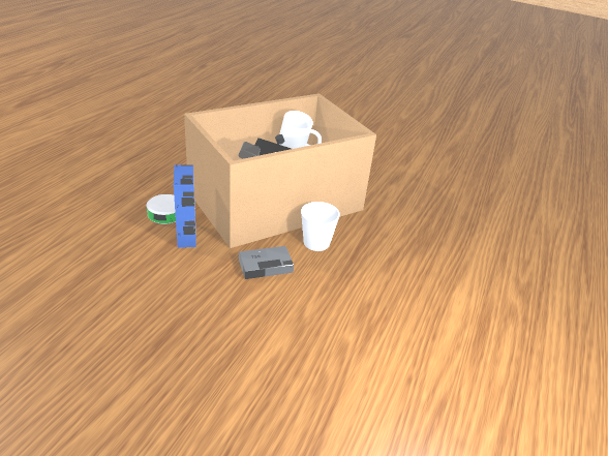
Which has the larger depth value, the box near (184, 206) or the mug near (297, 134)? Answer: the mug
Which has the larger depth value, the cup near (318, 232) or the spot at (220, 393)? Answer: the cup near (318, 232)
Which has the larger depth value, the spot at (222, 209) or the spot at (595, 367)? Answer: the spot at (222, 209)
